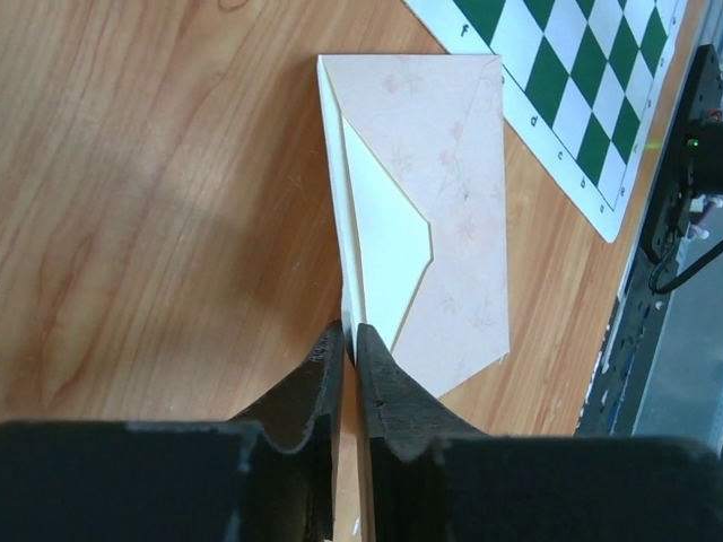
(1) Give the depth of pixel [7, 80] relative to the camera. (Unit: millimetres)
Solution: about 117 millimeters
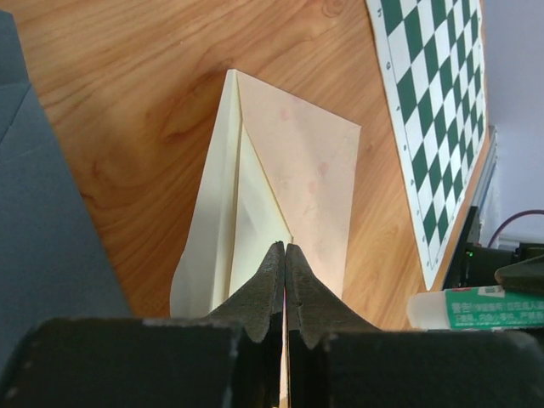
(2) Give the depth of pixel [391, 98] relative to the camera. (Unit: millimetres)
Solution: about 280 millimeters
